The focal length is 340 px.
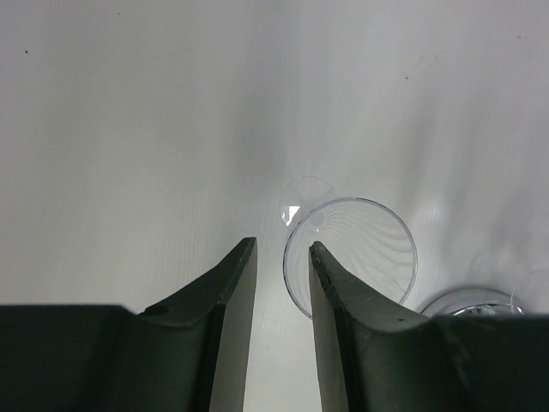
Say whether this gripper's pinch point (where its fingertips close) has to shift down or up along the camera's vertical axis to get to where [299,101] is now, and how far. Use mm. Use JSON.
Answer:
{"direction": "up", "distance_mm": 121}

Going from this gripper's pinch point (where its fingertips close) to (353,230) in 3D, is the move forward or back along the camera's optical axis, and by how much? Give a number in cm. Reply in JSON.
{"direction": "forward", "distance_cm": 18.8}

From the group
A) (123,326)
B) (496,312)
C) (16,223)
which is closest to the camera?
(123,326)

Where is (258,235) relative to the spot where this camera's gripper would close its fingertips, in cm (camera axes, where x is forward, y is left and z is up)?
(19.1, 2.1, -1.0)

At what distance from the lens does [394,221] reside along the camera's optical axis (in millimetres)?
335

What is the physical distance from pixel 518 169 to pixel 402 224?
0.125 meters

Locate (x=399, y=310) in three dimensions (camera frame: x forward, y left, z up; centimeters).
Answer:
(7.4, -2.7, -2.3)

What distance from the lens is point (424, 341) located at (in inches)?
1.42

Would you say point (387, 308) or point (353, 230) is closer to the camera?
point (387, 308)

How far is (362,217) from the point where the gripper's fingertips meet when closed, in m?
0.204

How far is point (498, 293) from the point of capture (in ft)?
1.105

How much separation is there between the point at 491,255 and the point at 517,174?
0.084m

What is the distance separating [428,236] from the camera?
13.22 inches

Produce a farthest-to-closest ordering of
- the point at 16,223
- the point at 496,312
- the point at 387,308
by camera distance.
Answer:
the point at 16,223 > the point at 496,312 > the point at 387,308

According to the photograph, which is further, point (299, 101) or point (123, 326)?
point (299, 101)

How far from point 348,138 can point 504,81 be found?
6.20 inches

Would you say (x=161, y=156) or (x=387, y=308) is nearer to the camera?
(x=387, y=308)

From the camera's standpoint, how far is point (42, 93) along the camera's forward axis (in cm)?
33.1

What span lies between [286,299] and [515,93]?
30.1cm

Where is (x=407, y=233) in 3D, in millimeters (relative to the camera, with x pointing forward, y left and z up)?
(336, -129, -27)

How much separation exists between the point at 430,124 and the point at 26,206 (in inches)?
16.46

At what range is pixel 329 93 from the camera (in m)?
0.323

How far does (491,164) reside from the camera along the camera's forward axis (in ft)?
1.069

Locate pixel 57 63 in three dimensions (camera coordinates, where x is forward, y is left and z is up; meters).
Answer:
(0.327, 0.218, 0.142)

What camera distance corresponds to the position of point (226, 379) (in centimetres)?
7.9

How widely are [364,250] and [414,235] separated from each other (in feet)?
0.173

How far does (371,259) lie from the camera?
34.0cm
